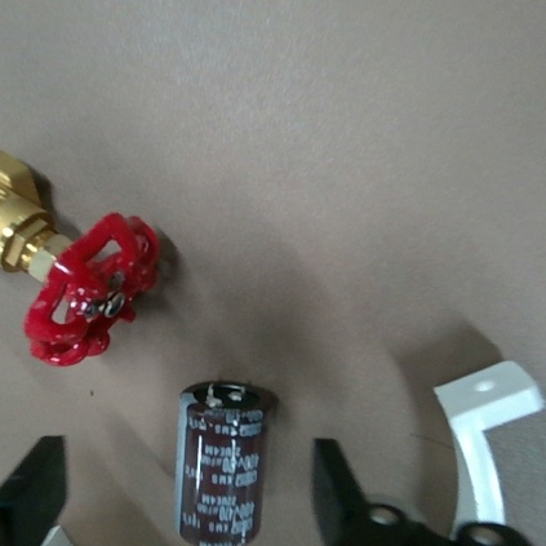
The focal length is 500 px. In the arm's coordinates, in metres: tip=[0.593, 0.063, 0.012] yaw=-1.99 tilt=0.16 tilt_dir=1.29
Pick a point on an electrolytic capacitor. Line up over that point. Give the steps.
Electrolytic capacitor: pixel (218, 461)
Going straight down, the gripper lands at: (188, 472)
Error right in the picture ≈ 0.012 m
Error up in the picture ≈ 0.009 m
Picture right, in the arm's axes = (cos(yaw), sin(yaw)) = (cos(-1.99), sin(-1.99)) = (-0.407, -0.913)
Picture up, in the arm's axes = (-sin(yaw), cos(yaw)) = (0.913, -0.407)
Move = error right × picture right + error up × picture up = 0.012 × (-0.407, -0.913) + 0.009 × (0.913, -0.407) = (0.003, -0.015) m
New position = tip + move = (0.593, 0.063) + (0.003, -0.015) = (0.596, 0.048) m
Distance to move = √(0.003² + (-0.015)²) = 0.015 m
Lined up already (within 0.02 m)? 0.015 < 0.02, so yes
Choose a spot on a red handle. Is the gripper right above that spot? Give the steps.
Red handle: pixel (45, 324)
Going straight down, the gripper lands at: (188, 472)
Error right in the picture ≈ -0.030 m
Error up in the picture ≈ 0.055 m
Picture right, in the arm's axes = (cos(yaw), sin(yaw)) = (cos(-1.99), sin(-1.99)) = (-0.407, -0.913)
Picture up, in the arm's axes = (-sin(yaw), cos(yaw)) = (0.913, -0.407)
Move = error right × picture right + error up × picture up = -0.030 × (-0.407, -0.913) + 0.055 × (0.913, -0.407) = (0.062, 0.005) m
New position = tip + move = (0.593, 0.063) + (0.062, 0.005) = (0.655, 0.068) m
Distance to move = √(0.062² + 0.005²) = 0.062 m
Lined up (within 0.02 m)? 0.062 ≥ 0.02, so no
